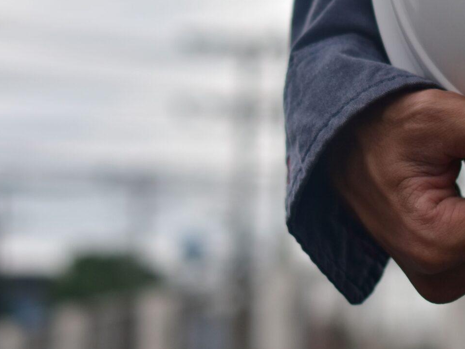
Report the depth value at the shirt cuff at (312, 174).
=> 0.728 meters
